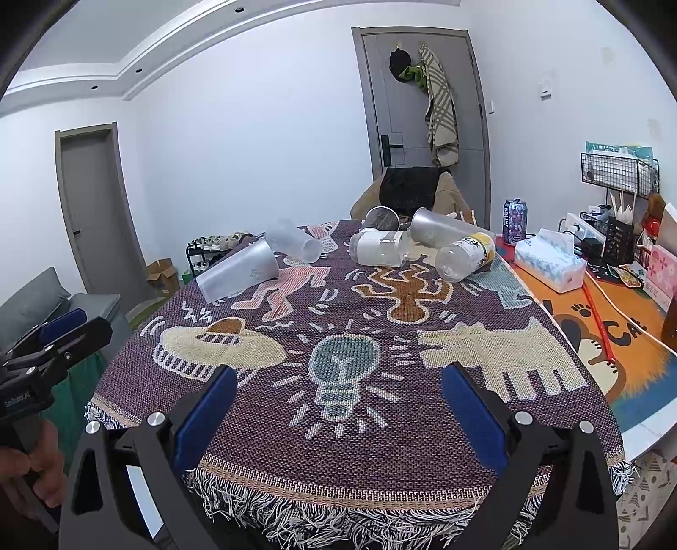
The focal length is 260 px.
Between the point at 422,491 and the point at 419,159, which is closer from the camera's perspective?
the point at 422,491

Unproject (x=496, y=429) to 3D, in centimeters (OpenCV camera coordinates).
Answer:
(5.1, 4.5, 6.3)

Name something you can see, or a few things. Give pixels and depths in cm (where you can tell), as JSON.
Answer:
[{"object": "clear bottle", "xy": [463, 256]}, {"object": "white-labelled clear cup", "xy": [379, 247]}, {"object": "metal cup", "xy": [382, 218], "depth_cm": 57.6}, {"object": "orange mat", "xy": [613, 321]}, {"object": "tissue box", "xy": [550, 260], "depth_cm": 34.3}, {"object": "large frosted cup", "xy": [237, 270], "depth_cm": 46.1}]

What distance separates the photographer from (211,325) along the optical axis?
0.381m

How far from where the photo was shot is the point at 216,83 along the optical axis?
147.8 centimetres

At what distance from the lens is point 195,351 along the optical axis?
321 mm

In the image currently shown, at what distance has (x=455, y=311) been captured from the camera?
1.099 feet

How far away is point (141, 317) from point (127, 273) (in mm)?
503

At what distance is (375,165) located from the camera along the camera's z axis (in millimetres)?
1713

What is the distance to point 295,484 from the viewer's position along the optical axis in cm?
15.9

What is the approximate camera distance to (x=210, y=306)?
445 millimetres

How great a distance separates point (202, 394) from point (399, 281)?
390 mm

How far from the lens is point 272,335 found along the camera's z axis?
0.341 meters

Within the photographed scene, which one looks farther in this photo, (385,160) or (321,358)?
(385,160)

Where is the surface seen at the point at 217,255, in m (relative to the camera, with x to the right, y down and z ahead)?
(-1.049, -0.293, 2.078)

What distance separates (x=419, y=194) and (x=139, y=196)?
273.1cm

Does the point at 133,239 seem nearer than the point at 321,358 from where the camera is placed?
No

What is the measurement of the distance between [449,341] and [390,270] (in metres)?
0.226
